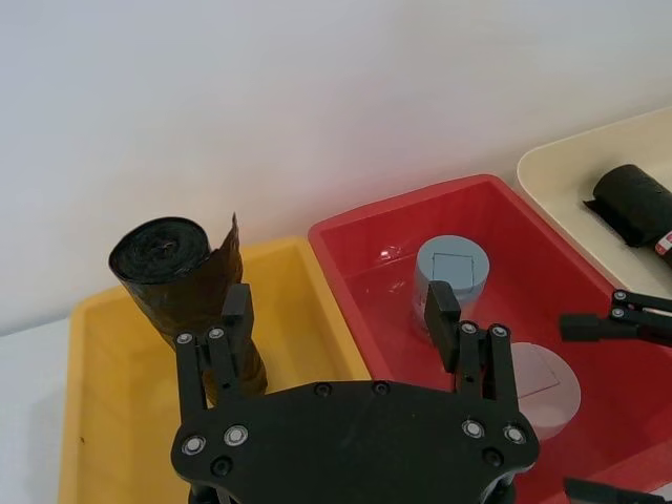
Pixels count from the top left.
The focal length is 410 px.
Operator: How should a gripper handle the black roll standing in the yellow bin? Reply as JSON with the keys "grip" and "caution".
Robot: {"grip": "close gently around the sides of the roll", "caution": "avoid snagging the loose flap, which could unroll or tear"}
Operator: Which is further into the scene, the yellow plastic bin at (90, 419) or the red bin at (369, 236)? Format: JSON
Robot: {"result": "red bin"}
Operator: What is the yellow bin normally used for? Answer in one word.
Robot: Storage
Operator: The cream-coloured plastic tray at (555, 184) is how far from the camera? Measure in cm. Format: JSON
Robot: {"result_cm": 44.6}
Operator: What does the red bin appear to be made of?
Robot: Smooth, glossy plastic
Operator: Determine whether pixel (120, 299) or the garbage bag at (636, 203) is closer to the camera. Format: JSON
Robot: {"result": "pixel (120, 299)"}
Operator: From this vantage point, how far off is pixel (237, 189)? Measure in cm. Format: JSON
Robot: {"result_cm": 35.0}
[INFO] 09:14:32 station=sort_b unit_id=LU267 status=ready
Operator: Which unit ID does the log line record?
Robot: LU267
